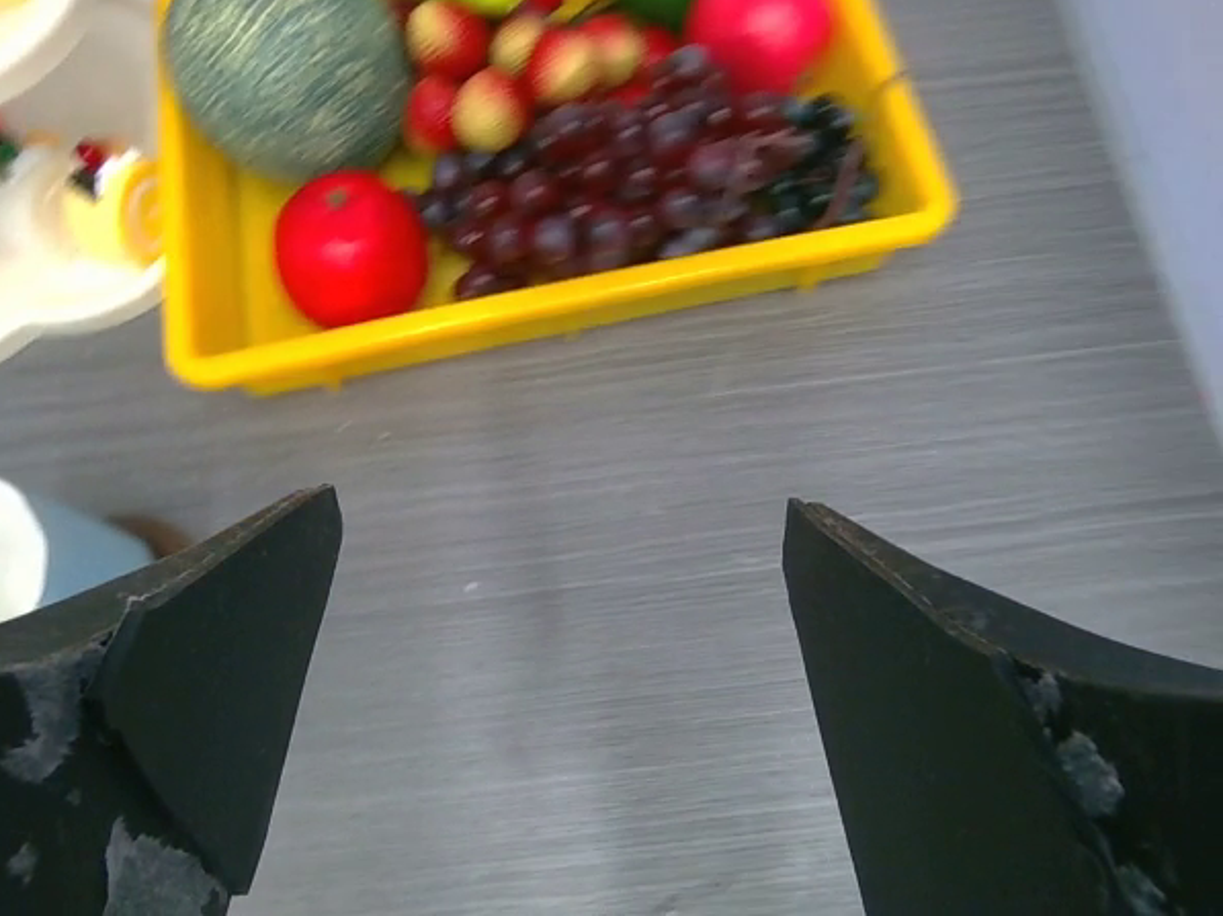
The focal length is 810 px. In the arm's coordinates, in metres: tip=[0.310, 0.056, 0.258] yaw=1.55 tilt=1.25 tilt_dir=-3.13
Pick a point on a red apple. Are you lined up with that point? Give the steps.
Red apple: pixel (351, 238)
Going straight down, the gripper lands at: (603, 652)
Offset right in the image ≈ -0.113 m
Offset up in the image ≈ 0.177 m
Image right, in the arm's axes = (cos(yaw), sin(yaw)) = (cos(1.55), sin(1.55)) = (0.021, 1.000)
Image up, in the arm's axes = (-sin(yaw), cos(yaw)) = (-1.000, 0.021)
Move = offset right × image right + offset up × image up = -0.113 × (0.021, 1.000) + 0.177 × (-1.000, 0.021) = (-0.179, -0.109) m
Goal = tip + move = (0.310, 0.056) + (-0.179, -0.109) = (0.131, -0.053) m
Distance to move = √((-0.179)² + (-0.109)²) = 0.210 m
Lined up (within 0.02 m)? 0.210 ≥ 0.02, so no
